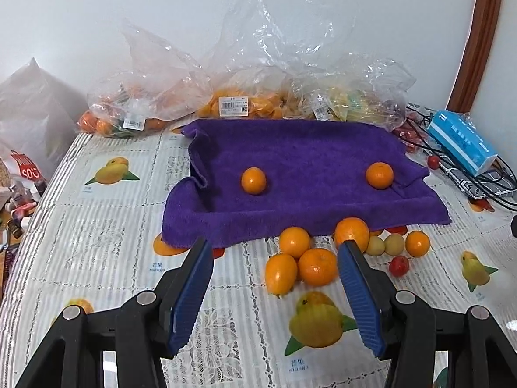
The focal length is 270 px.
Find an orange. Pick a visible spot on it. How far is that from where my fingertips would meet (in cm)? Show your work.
Where the fingertips would meet: at (274, 247), depth ≈ 13.1 cm
Orange: at (317, 263), depth ≈ 25.0 cm
Forward = object depth − fingertip depth = 25.0 − 13.1 = 11.9 cm
Right of the fingertips ≈ 4.1 cm
Down from the fingertips ≈ 4.9 cm
Distance = √(forward² + right² + down²) = √(11.9² + 4.1² + 4.9²) = 13.5 cm
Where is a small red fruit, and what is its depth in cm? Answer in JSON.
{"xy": [400, 263], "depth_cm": 27.1}
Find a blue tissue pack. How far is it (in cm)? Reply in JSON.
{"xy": [475, 154], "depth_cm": 42.5}
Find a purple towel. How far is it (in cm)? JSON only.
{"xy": [314, 164], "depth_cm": 41.7}
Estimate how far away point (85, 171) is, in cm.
34.2
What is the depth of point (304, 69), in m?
0.318
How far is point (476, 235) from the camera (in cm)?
33.2
